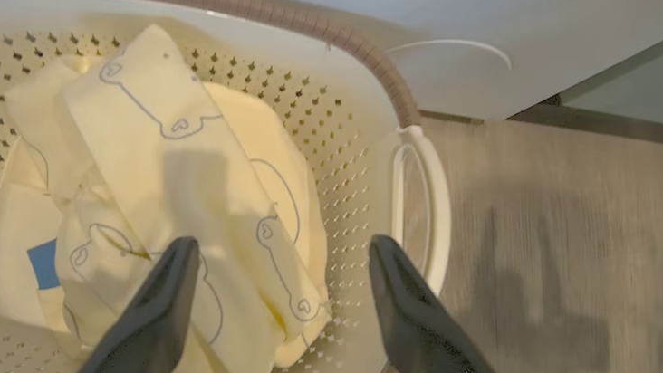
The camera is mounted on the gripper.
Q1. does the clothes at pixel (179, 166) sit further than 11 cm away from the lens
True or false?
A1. True

